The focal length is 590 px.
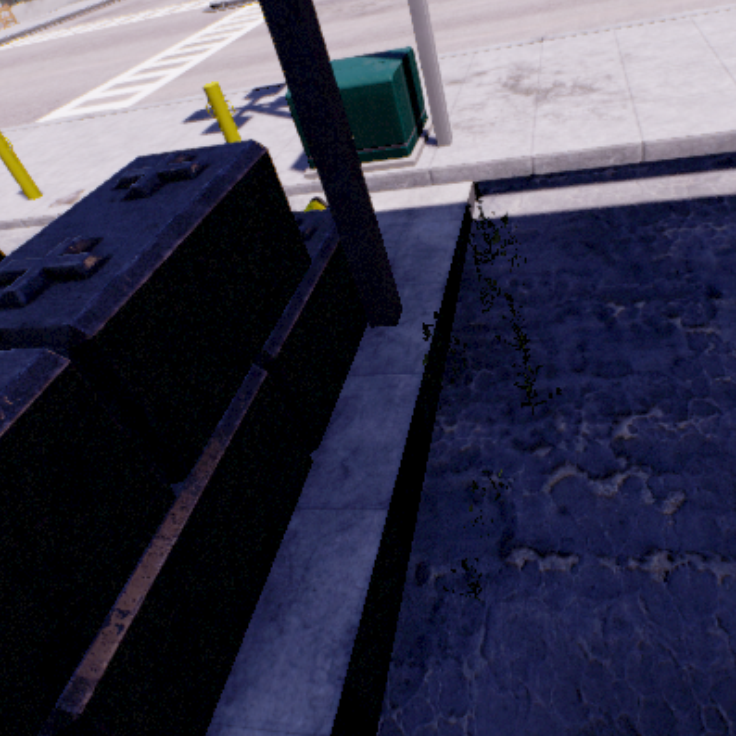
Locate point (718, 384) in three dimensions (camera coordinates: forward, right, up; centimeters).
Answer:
(435, 275, -13)

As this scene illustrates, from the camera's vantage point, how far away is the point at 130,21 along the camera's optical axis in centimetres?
3070

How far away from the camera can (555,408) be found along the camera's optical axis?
4672mm

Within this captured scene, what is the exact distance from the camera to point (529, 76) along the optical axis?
878 cm

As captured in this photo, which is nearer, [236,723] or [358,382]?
[236,723]

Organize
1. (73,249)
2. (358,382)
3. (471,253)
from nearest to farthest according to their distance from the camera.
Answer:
(73,249)
(358,382)
(471,253)

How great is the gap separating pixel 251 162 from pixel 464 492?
8.88ft

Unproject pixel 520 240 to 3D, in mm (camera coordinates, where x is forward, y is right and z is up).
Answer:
(6388, 1721, 1435)

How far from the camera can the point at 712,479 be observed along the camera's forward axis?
3.86 meters

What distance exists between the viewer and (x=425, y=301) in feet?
17.8

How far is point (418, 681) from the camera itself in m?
3.64

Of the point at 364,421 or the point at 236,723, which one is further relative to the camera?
the point at 364,421

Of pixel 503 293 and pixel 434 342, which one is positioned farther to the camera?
pixel 503 293

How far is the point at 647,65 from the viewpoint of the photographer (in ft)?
25.9

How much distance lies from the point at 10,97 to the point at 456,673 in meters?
23.0

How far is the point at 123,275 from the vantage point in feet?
9.00

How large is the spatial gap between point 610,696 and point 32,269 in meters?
3.65

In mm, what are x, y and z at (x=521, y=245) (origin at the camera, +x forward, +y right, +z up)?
(6306, 1719, 1355)

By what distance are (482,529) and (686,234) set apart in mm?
3799

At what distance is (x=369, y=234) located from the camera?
4.69 meters

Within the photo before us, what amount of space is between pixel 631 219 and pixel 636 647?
14.5 ft

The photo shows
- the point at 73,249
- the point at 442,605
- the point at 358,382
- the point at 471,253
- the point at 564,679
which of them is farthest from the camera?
the point at 471,253

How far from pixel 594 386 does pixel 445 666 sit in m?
2.39
